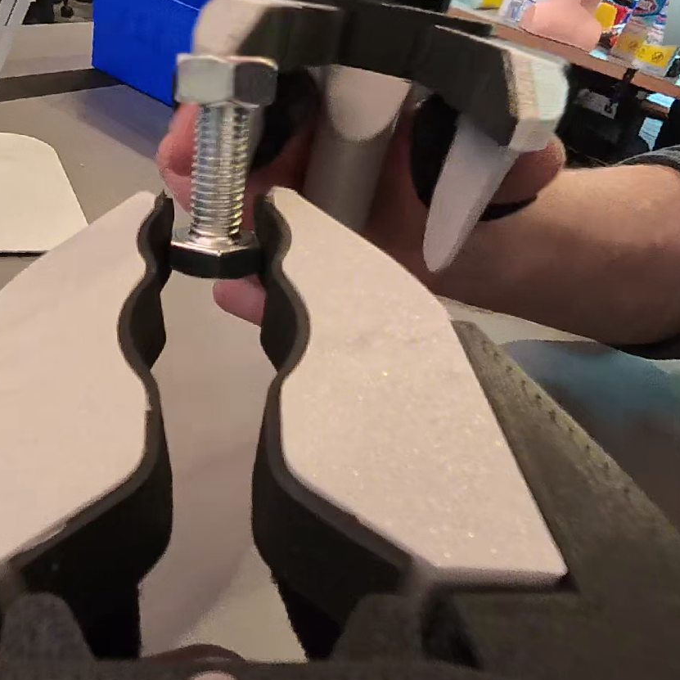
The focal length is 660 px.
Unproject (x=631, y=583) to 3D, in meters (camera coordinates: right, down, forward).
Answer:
(0.026, 0.022, 0.071)

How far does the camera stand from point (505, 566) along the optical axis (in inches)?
2.77

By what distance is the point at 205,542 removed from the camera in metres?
0.263

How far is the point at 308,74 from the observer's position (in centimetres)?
21.5

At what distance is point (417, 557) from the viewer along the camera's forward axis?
0.227 feet

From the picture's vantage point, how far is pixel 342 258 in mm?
107

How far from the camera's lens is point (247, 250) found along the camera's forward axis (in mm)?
117

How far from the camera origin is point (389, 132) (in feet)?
0.779

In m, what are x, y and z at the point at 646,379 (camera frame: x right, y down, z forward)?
(0.200, 0.021, 0.506)

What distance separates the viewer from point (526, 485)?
0.256 feet

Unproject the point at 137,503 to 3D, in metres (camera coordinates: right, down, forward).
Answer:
(-0.022, 0.017, 0.069)

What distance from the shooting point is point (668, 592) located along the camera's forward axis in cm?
7.1
